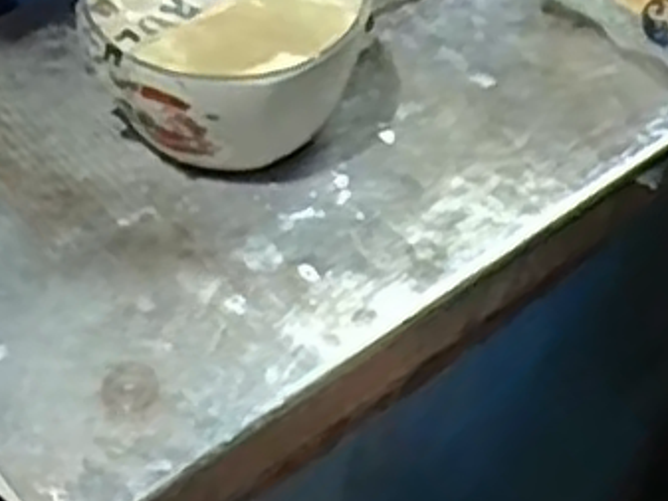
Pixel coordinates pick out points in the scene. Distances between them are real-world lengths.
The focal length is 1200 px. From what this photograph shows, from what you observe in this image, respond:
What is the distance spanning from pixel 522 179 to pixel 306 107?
0.09m

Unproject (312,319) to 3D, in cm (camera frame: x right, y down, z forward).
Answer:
(-0.8, 2.5, 43.7)

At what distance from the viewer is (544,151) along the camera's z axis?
1.628 feet

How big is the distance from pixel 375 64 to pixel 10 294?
0.19 meters

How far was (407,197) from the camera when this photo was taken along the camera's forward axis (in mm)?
476

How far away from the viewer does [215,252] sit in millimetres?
453

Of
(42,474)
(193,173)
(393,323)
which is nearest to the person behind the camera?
(42,474)

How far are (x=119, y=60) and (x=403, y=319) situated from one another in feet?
0.46

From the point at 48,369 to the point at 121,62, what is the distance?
11.4 cm

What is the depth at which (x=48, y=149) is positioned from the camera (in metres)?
0.49

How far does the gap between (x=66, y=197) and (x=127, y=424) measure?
0.11 m

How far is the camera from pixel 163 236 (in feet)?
1.51

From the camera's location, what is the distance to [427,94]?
522mm

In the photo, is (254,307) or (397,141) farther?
(397,141)

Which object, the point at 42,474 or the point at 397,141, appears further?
the point at 397,141

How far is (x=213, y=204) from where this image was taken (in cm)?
46.9

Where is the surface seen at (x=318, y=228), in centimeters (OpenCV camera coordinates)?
(-0.6, -0.8, 46.3)

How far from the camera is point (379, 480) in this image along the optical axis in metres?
0.55

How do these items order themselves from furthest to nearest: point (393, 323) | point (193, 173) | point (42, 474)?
1. point (193, 173)
2. point (393, 323)
3. point (42, 474)

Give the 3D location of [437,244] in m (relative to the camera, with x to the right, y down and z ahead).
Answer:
(0.039, -0.002, 0.461)

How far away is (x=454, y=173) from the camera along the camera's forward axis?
19.08 inches

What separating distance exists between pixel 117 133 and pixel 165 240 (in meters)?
0.06

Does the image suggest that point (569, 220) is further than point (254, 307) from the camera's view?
Yes
